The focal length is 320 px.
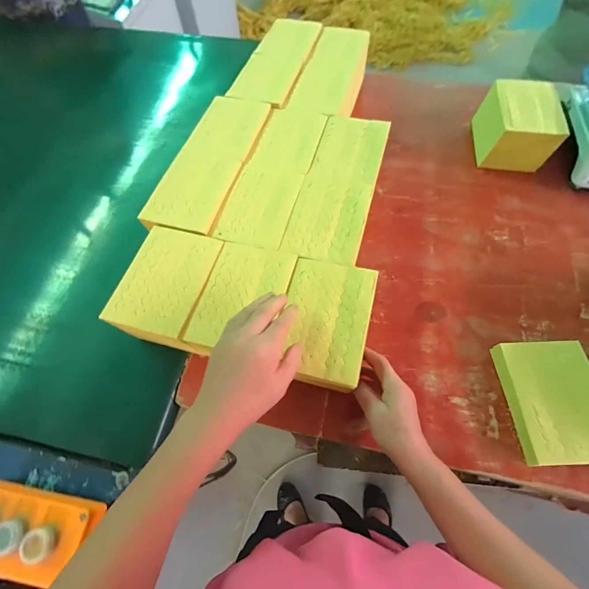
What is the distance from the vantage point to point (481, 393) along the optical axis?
46.8cm

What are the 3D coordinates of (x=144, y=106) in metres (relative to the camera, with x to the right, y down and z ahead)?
(-0.577, -0.723, 1.223)

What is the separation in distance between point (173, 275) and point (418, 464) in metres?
0.389

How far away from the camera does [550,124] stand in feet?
1.922

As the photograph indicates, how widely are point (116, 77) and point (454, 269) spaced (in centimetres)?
130.7

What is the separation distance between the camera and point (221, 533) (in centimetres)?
105.5

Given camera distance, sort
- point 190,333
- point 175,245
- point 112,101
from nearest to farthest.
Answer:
point 190,333
point 175,245
point 112,101

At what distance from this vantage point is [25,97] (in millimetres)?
1554

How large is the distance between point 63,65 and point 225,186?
99.4cm

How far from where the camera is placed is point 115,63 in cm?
111.3

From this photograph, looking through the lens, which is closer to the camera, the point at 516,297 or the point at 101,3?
the point at 516,297

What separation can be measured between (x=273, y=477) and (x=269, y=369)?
102.0 cm

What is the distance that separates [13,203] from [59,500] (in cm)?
82.2

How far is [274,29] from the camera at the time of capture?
0.736 meters

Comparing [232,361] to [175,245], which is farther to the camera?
[175,245]

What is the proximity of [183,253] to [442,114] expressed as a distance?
0.702 meters

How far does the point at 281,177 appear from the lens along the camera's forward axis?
20.97 inches

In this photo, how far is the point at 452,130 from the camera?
2.398 ft

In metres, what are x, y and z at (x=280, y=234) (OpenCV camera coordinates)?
(-0.022, -0.091, 0.481)

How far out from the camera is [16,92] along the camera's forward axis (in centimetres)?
151.8

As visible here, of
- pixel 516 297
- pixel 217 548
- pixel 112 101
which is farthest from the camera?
pixel 112 101

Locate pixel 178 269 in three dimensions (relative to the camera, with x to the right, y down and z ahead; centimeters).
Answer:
(-16.5, -3.5, 45.3)
